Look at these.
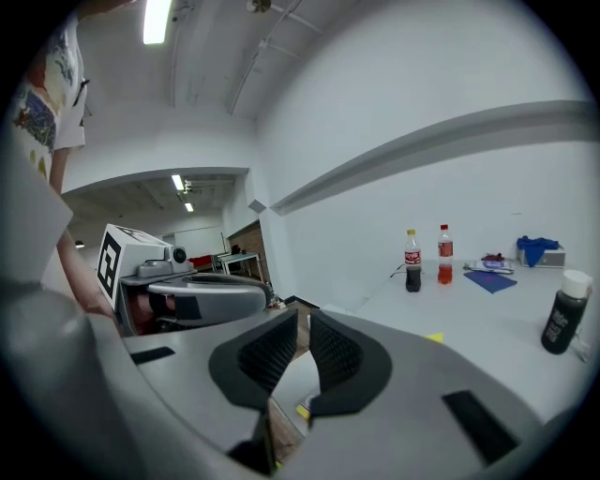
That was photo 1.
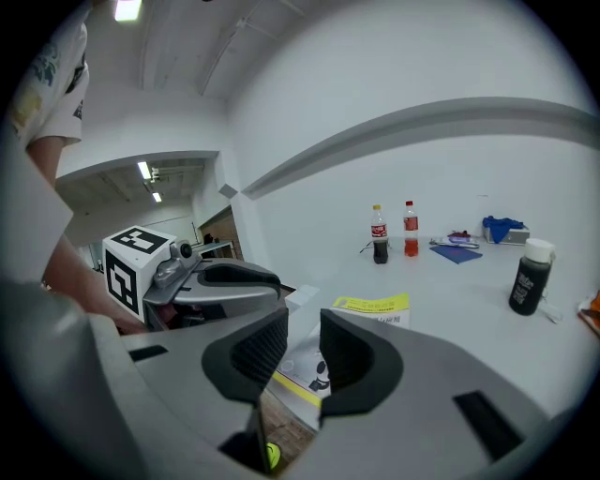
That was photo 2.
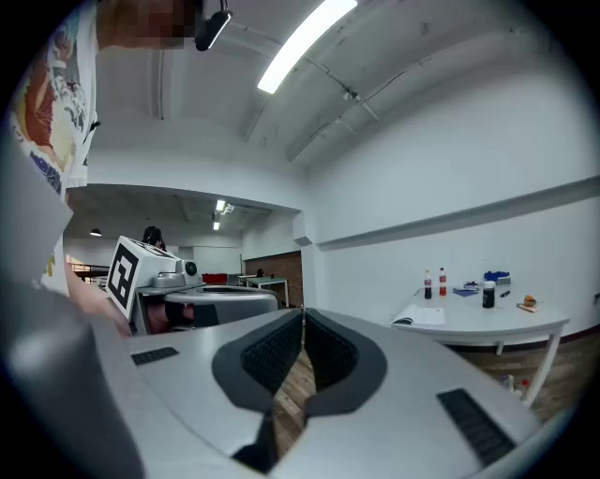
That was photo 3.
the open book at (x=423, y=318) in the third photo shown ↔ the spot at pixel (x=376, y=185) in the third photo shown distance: 1.56m
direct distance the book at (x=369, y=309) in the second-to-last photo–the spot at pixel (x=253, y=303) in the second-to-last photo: 0.29m
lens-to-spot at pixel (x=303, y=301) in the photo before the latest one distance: 1.22m
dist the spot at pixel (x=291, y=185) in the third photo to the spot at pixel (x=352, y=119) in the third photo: 1.49m
